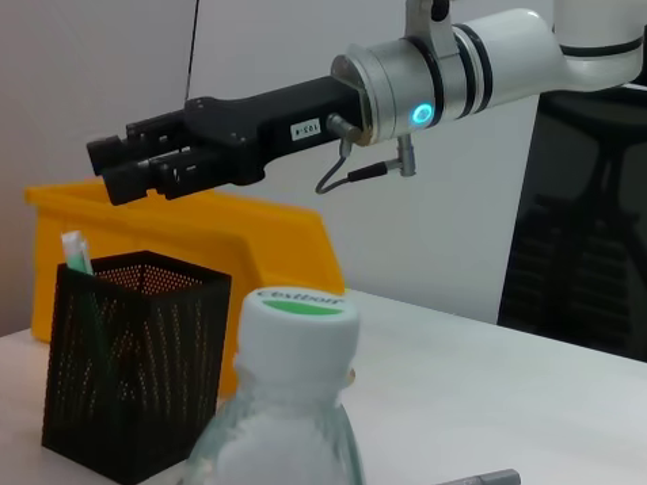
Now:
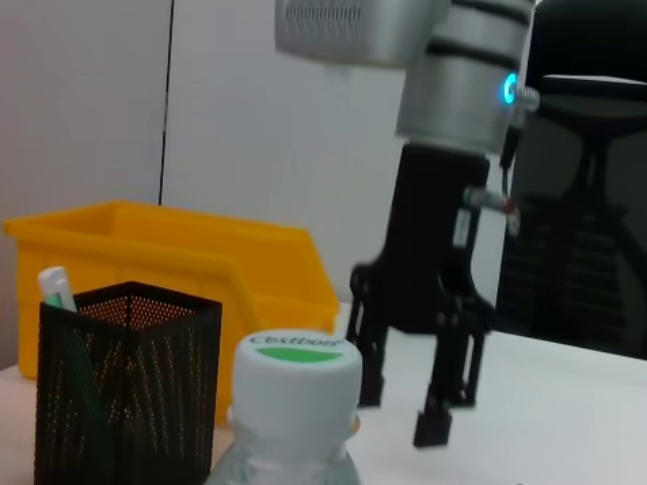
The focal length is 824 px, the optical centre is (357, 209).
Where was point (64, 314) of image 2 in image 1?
[81, 277]
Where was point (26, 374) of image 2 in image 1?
[39, 337]
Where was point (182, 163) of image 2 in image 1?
hidden
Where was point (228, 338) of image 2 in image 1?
[236, 312]
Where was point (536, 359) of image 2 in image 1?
[537, 355]
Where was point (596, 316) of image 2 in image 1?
[601, 321]
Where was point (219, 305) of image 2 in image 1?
[229, 278]
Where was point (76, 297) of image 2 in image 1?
[93, 262]
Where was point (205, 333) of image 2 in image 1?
[214, 304]
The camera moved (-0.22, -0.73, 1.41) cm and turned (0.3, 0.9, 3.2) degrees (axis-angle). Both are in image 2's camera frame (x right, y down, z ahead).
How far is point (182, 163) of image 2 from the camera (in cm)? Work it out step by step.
Match in image 1: hidden, so can't triangulate
Depth ≈ 97.9 cm
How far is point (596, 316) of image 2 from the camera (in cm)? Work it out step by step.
Match in image 1: (601, 321)
Lens distortion: small
With the camera's turn undone = (601, 321) rotated by (-0.3, -0.9, -3.2) degrees = (593, 311)
Shift in y = 311 - 316 = -5 px, too small to triangulate
Depth ≈ 171.3 cm
